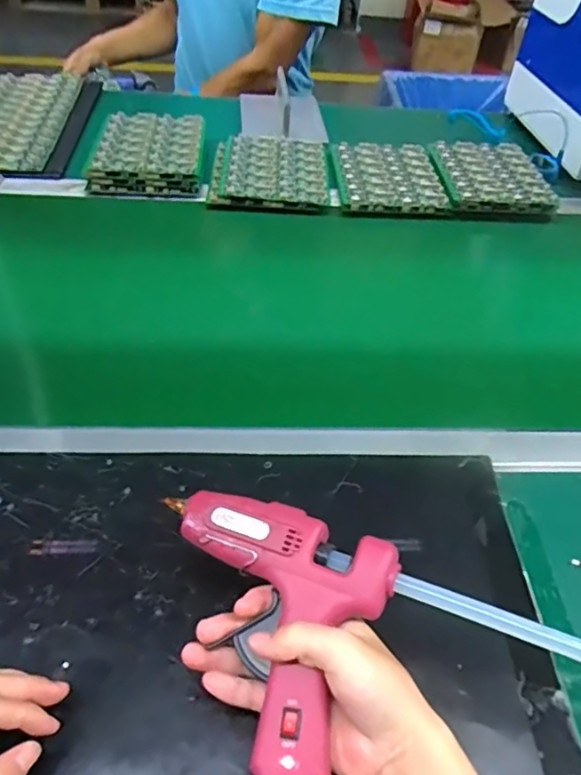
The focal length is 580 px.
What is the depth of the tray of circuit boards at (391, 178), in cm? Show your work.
Edge pixels: (336, 178), (440, 179)
Real size ≈ 15.3 cm
Size in the image = √((440 - 336)² + (179 - 178)²) = 104 px
Distance from the camera = focal length × real size / size in the image = 580 × 15.3 / 104 = 85.3 cm
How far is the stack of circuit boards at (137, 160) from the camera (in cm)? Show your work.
Edge pixels: (91, 154), (202, 154)
Real size ≈ 16.5 cm
Size in the image = 202 - 91 = 111 px
Distance from the camera = focal length × real size / size in the image = 580 × 16.5 / 111 = 86.2 cm
